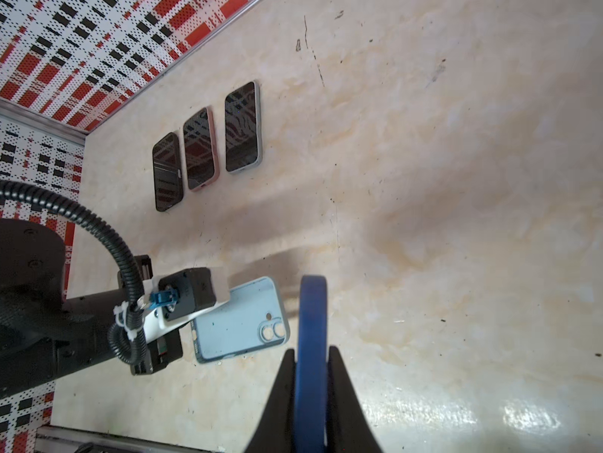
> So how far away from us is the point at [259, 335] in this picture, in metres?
Its depth is about 0.31 metres.
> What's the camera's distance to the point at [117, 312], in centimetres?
21 centimetres, roughly.
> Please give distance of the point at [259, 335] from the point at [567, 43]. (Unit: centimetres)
Just about 43 centimetres.
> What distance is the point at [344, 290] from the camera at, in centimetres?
That's 31 centimetres.
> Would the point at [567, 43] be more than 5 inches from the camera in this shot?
Yes.
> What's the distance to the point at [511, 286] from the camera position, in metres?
It's about 0.23 metres away.
